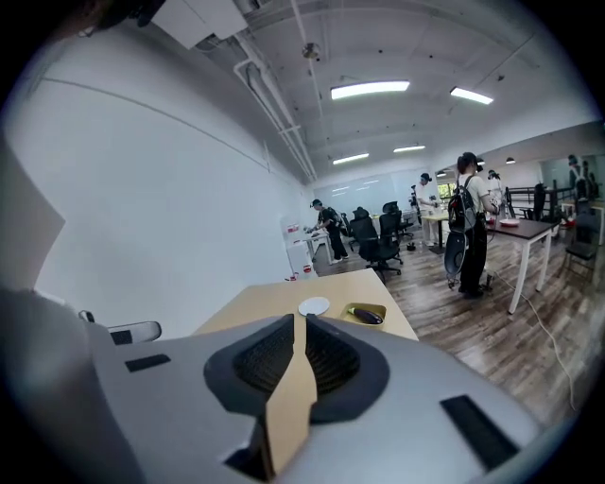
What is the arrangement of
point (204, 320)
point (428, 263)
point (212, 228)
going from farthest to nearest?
point (428, 263), point (212, 228), point (204, 320)

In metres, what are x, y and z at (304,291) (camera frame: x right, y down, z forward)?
(0.009, 0.298, 0.839)

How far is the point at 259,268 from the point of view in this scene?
1.385 m

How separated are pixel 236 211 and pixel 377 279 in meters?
1.224

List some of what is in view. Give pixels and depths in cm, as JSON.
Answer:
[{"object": "eggplant", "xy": [370, 315], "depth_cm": 45.7}]

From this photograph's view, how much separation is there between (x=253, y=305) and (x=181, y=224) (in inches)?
25.31

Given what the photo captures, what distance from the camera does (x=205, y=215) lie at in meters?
0.855

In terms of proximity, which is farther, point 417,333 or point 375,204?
point 375,204

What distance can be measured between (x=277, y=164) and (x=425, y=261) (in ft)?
10.762

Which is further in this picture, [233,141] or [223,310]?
[233,141]

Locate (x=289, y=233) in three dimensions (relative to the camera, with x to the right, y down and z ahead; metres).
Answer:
(-0.208, -0.133, 2.152)

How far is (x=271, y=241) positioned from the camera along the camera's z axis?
1.773 metres

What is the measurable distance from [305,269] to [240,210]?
1.158m

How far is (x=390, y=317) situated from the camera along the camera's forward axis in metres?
0.451

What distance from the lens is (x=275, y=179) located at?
2312mm

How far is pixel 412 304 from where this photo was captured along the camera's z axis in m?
1.293

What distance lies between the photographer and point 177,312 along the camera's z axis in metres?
0.536

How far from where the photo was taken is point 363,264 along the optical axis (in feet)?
9.058
